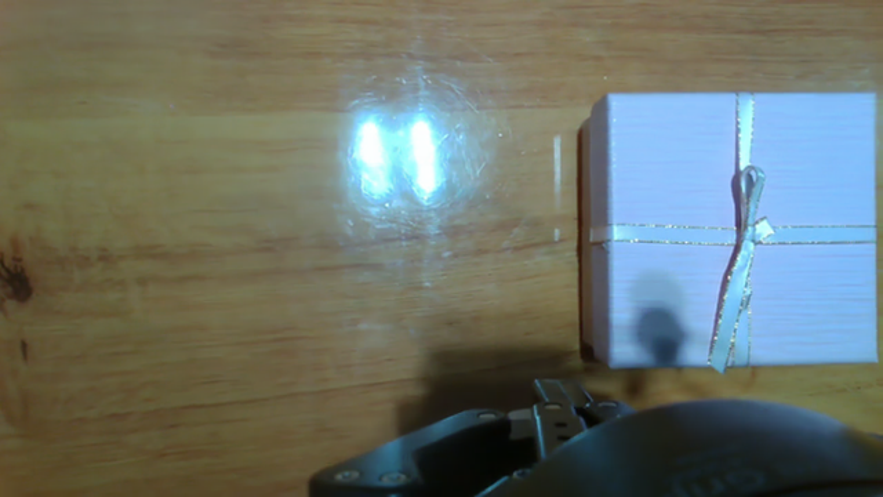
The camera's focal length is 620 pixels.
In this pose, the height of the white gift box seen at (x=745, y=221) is eight centimetres.
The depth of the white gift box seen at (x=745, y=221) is thirty-four centimetres.
